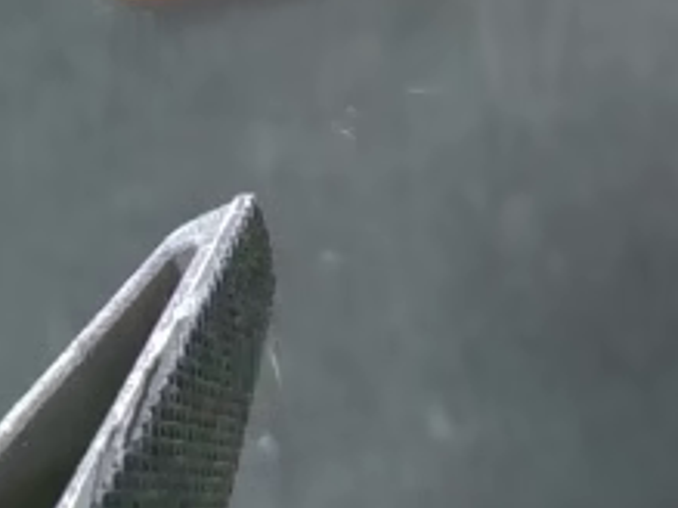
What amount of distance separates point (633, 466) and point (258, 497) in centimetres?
14.4

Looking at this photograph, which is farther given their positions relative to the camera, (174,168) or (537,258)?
(174,168)

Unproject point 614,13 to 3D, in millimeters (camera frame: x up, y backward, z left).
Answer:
(112, -450, -128)

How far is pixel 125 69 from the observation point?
1.569 ft

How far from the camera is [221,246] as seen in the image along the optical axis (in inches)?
4.20

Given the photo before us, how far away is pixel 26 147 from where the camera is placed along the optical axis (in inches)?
18.55

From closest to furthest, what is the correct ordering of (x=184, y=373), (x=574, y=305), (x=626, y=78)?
(x=184, y=373) < (x=574, y=305) < (x=626, y=78)

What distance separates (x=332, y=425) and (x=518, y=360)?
0.253ft

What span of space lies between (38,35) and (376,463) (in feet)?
0.834

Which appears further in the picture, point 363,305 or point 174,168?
point 174,168

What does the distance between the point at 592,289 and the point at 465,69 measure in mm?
119

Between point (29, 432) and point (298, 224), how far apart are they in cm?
35.5

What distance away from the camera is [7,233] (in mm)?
457

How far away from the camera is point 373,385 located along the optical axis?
0.406m

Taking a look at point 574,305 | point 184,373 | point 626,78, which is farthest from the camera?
point 626,78

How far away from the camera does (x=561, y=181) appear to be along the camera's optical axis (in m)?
0.422

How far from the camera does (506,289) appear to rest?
40.9cm

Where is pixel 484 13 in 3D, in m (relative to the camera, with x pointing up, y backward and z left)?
(0.111, -0.461, -0.068)

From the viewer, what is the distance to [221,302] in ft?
0.338

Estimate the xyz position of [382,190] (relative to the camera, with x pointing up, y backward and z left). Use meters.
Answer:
(0.027, -0.436, -0.020)

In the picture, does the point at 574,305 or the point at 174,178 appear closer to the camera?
the point at 574,305

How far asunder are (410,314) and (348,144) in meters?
0.084

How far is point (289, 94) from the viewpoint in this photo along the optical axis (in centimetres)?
46.0
